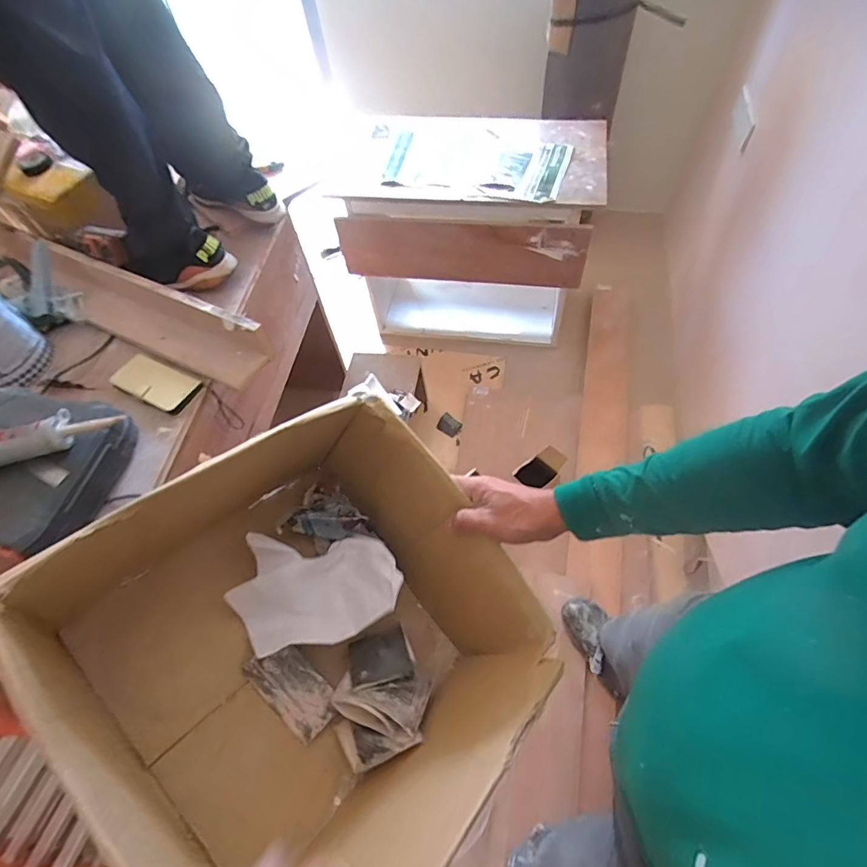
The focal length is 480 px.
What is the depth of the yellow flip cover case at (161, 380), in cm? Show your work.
Endpoints: (120, 367), (191, 399)
Actual size: about 14.8 cm
Size in pixels = sqrt((191 - 120)^2 + (399 - 367)^2) = 78 px
Distance from the camera = focal length * actual size / size in pixels = 480 * 14.8 / 78 = 91.1 cm
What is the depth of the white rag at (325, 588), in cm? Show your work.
Endpoints: (225, 595), (398, 595)
Actual size: about 19.8 cm
Size in pixels = 398 - 225 = 173 px
Distance from the camera = focal length * actual size / size in pixels = 480 * 19.8 / 173 = 54.9 cm
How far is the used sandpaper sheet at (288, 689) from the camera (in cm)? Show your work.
Endpoints: (252, 657), (319, 734)
Actual size: about 11.6 cm
Size in pixels = sqrt((319 - 252)^2 + (734 - 657)^2) = 102 px
Distance from the camera = focal length * actual size / size in pixels = 480 * 11.6 / 102 = 54.6 cm
